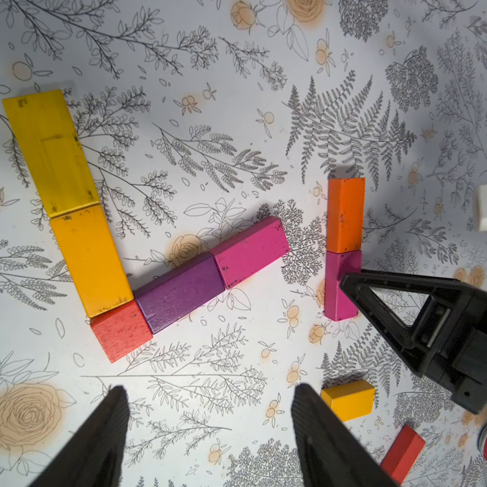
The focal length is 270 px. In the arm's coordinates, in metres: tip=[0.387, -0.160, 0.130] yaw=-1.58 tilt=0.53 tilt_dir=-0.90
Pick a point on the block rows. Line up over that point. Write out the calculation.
Block rows: pixel (175, 295)
Where the gripper would land: (147, 304)
Gap right in the picture ≈ 0.020 m
Gap up in the picture ≈ 0.003 m
Picture right, in the arm's axes = (cos(yaw), sin(yaw)) = (cos(-1.58), sin(-1.58)) = (-0.009, -1.000)
Picture up, in the arm's axes = (-sin(yaw), cos(yaw)) = (1.000, -0.009)
Move = gap right × picture right + gap up × picture up = 0.020 × (-0.009, -1.000) + 0.003 × (1.000, -0.009) = (0.003, -0.020) m
Target = tip + move = (0.387, -0.160) + (0.003, -0.020) = (0.390, -0.180) m
Length of the move = √(0.003² + (-0.020)²) = 0.02022 m
Lined up to begin with (within 0.02 m)? 0.02022 ≥ 0.02, so no
